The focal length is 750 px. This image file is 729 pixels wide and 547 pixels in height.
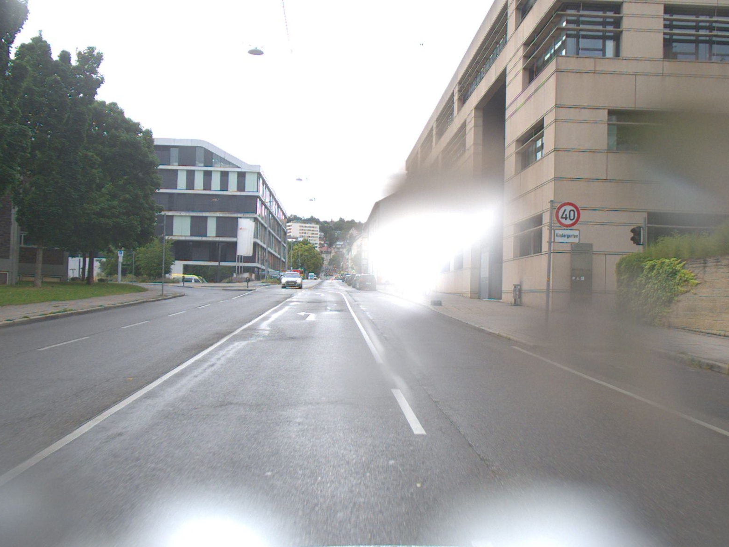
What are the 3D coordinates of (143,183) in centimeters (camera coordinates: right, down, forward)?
(-1568, -608, 5312)

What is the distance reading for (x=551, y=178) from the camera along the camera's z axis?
3291 cm

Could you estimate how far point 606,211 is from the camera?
32501 millimetres

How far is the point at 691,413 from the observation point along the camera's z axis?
886 centimetres

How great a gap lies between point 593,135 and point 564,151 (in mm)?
1446

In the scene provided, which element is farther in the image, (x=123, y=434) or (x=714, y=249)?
(x=714, y=249)

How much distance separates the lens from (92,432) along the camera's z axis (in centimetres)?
706

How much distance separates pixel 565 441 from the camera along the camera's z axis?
7.17 meters

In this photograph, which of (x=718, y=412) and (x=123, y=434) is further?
(x=718, y=412)

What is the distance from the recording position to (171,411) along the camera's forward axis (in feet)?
26.6

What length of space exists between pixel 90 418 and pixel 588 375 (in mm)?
7825

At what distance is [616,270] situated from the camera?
26.1m

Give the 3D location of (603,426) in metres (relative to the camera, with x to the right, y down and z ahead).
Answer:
(2.49, 1.52, 7.86)

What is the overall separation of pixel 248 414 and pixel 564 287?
86.3 feet

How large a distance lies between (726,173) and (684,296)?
13.6 m

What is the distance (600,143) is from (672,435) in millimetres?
26937

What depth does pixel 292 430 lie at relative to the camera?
23.6ft

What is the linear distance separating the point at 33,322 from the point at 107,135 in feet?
118

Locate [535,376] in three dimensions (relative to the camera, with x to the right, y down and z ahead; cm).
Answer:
(266, 153, 1169)

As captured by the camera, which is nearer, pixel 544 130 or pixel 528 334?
pixel 528 334

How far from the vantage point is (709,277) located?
67.2ft

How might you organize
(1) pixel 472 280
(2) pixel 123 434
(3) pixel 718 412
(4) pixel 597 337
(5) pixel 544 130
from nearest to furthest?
(2) pixel 123 434, (3) pixel 718 412, (4) pixel 597 337, (5) pixel 544 130, (1) pixel 472 280

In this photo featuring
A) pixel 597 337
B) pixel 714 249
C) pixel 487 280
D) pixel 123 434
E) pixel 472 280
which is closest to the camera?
pixel 123 434
